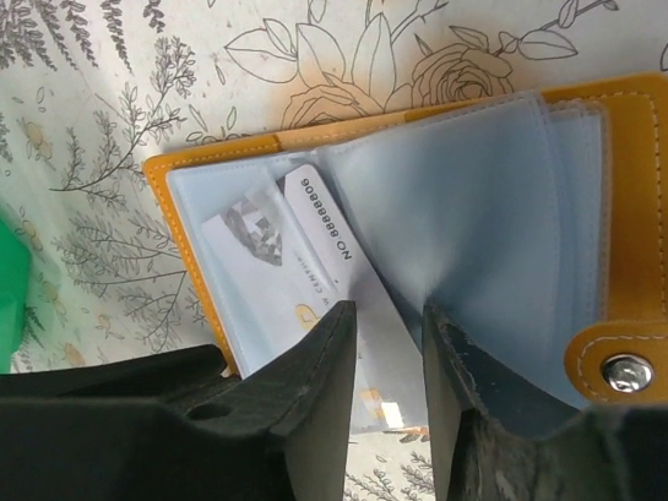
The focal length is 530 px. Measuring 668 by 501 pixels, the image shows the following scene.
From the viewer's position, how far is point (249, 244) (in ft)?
0.543

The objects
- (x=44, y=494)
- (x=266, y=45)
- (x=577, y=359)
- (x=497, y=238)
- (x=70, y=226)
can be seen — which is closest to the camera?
(x=44, y=494)

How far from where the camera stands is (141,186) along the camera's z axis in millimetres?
208

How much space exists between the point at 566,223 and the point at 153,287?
178 mm

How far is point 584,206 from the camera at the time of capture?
10.6 cm

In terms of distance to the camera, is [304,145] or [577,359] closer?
[577,359]

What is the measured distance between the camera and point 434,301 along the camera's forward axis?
0.139 metres

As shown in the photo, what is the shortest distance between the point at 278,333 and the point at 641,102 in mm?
125

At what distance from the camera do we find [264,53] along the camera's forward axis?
14.8cm

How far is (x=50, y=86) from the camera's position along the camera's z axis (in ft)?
0.698

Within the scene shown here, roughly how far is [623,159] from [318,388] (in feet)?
0.246

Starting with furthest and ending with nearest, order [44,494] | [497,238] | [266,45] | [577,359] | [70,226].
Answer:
[70,226] > [266,45] > [497,238] > [577,359] > [44,494]

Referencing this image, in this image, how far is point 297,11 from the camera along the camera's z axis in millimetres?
136

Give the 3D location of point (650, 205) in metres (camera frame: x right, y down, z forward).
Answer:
(0.064, -0.009, 0.101)

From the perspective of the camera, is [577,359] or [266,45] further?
[266,45]

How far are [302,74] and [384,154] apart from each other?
0.033 metres

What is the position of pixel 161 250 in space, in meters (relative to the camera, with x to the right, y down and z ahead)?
(-0.067, 0.000, 0.218)

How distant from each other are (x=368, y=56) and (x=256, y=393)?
86mm

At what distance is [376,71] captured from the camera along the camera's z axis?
0.130 metres

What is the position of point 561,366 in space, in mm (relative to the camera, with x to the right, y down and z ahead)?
(54, 28, 120)

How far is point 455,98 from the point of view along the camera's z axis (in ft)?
0.398

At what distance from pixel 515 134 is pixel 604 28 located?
2.6cm

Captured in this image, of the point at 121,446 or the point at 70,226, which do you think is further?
the point at 70,226
